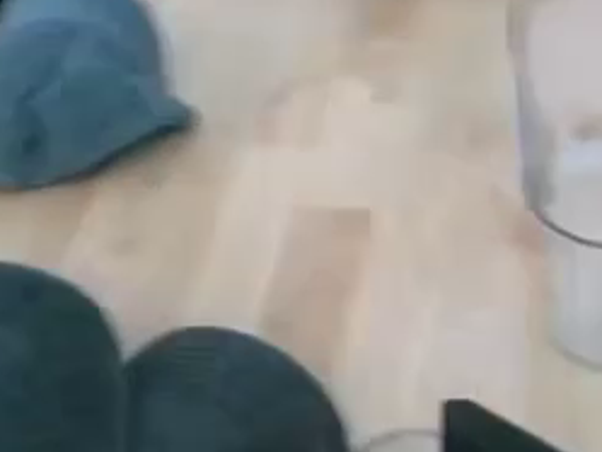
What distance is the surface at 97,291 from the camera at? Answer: Roughly 469 mm
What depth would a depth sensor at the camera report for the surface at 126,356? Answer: Roughly 433 mm
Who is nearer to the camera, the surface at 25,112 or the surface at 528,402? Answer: The surface at 528,402
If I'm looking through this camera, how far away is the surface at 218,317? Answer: Roughly 435 mm
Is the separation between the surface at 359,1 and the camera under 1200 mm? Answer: Yep
